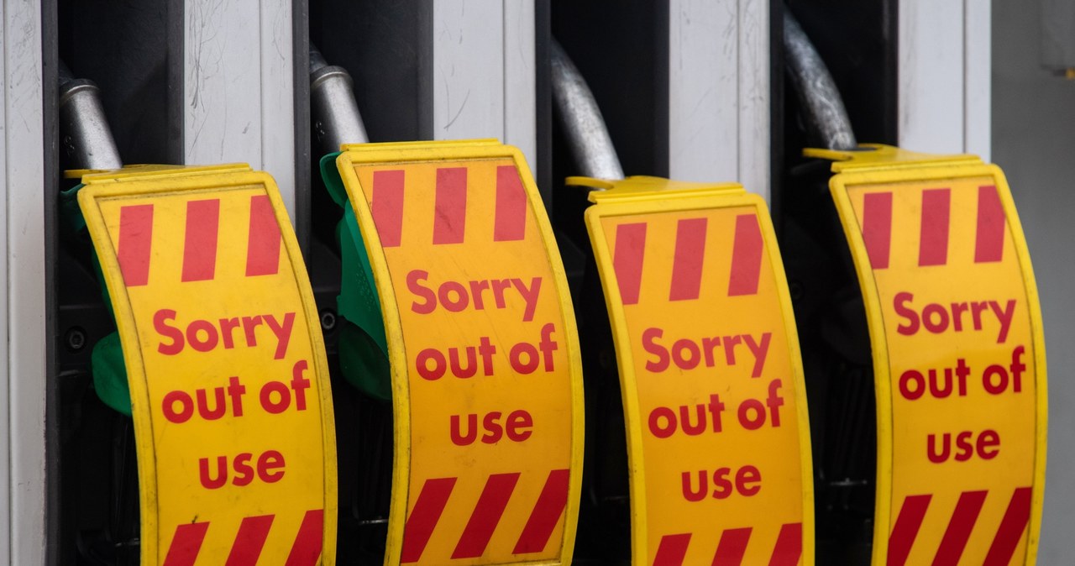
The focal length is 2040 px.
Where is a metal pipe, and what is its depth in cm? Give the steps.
Location: (816, 89)
Opposite edges: (783, 8), (841, 149)
Size in pixels = √((841 - 783)² + (149 - 8)²) = 152 px
Actual size ≈ 9.5 cm
Depth = focal length · actual size / size in pixels = 2040 · 9.5 / 152 = 127.5 cm
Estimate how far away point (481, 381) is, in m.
1.08
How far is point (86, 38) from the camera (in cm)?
120.1
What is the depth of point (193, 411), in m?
1.04
